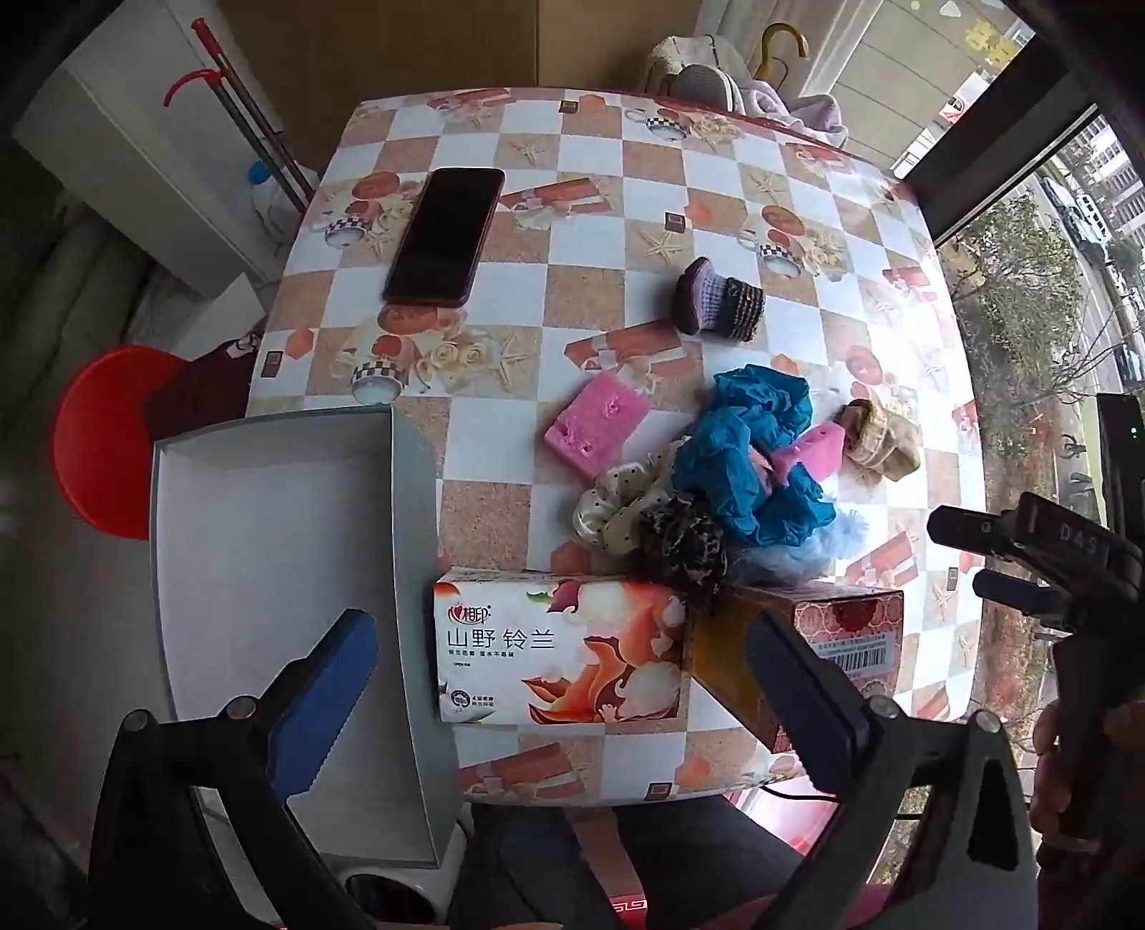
Q1. Would a gripper moving from the dark phone to the beige bootie seen at (881, 441) need to go rightward in the frame?
A1. yes

Q2. After a horizontal flip of the picture, would the beige bootie seen at (881, 441) sit further to the right or left than the pink sponge?
A2. left

